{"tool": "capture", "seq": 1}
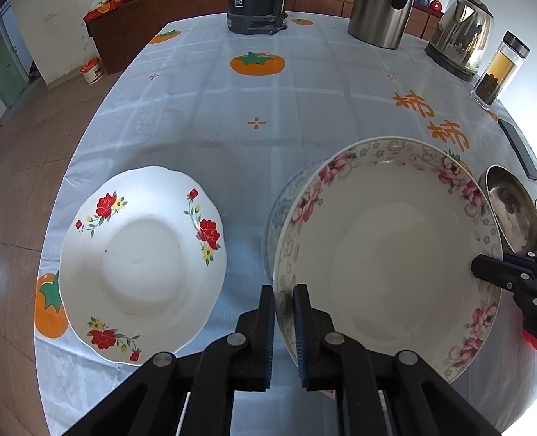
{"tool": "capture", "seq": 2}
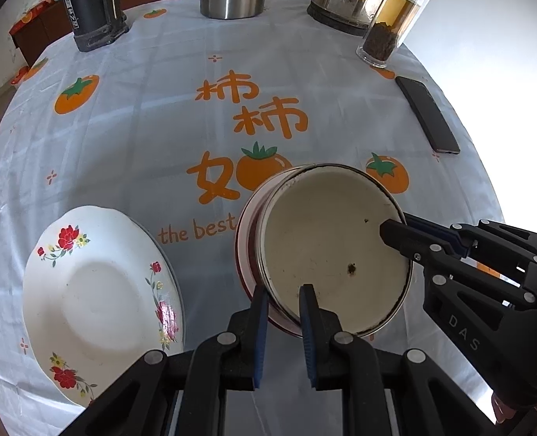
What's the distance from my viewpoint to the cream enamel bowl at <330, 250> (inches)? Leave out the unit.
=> 6.5
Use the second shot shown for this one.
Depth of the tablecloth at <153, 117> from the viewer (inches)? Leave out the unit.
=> 9.7
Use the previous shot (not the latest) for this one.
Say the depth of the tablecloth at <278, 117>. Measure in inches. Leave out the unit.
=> 10.8
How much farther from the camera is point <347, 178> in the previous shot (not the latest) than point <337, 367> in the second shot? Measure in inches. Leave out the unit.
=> 3.0
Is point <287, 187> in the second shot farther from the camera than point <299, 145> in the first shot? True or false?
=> False
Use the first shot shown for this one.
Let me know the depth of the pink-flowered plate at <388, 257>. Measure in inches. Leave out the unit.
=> 5.6
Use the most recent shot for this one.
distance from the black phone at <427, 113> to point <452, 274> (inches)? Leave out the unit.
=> 13.7
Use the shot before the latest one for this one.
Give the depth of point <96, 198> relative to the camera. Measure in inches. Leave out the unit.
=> 7.9
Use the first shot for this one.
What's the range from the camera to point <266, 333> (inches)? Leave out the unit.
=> 3.2
